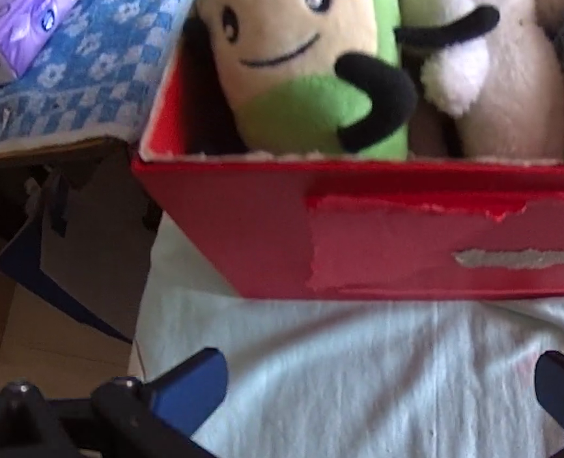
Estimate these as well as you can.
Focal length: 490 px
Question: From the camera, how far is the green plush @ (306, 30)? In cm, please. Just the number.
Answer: 14.9

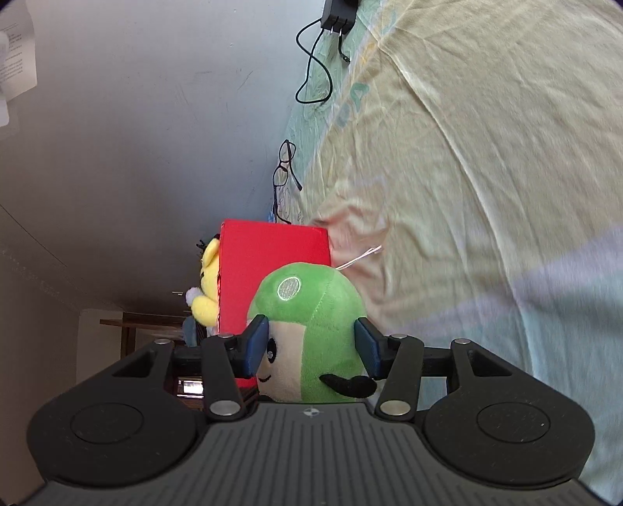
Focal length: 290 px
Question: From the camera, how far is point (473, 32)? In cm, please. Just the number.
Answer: 11.8

